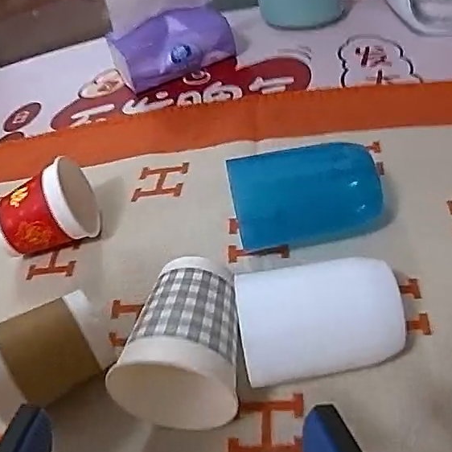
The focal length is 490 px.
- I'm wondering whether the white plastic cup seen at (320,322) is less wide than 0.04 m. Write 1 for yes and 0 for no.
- 0
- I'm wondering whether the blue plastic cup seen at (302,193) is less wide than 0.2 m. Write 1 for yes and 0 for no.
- 1
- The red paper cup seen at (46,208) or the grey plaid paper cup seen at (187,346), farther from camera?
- the red paper cup
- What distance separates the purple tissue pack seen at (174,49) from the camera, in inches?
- 20.4 in
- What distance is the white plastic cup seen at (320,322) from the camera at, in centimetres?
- 25.2 cm
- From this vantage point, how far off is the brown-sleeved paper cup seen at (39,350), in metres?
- 0.287 m
